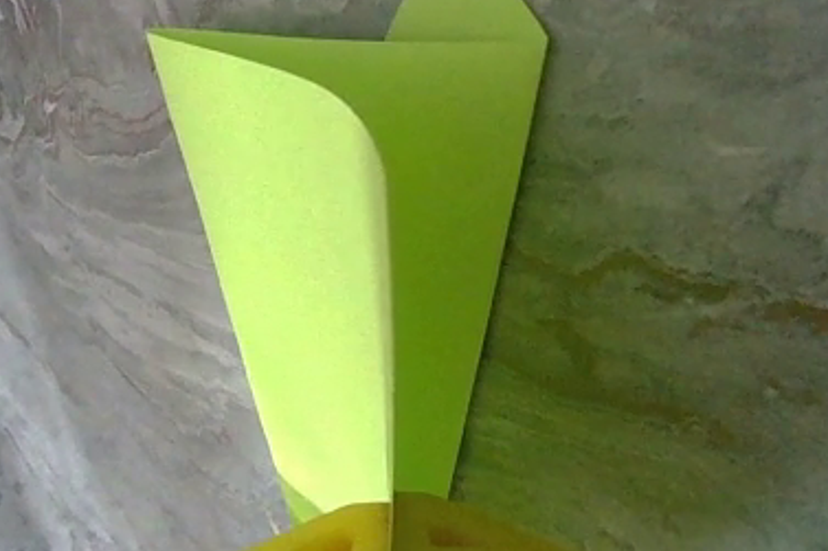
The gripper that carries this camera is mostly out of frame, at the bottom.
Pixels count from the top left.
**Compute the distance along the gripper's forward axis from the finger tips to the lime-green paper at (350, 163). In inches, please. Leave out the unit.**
1.2

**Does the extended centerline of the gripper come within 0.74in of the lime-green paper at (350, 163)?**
no

